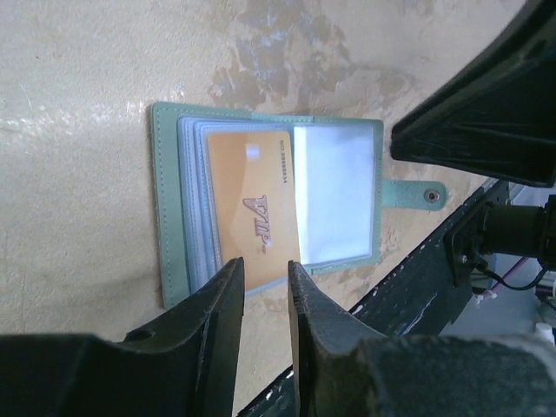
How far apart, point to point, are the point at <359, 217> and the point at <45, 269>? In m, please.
0.180 metres

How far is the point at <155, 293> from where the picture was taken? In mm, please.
168 millimetres

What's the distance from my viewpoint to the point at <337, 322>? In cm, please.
8.1 centimetres

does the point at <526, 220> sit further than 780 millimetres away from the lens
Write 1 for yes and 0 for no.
0

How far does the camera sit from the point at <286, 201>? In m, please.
0.201 metres

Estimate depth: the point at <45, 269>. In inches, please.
5.4 inches

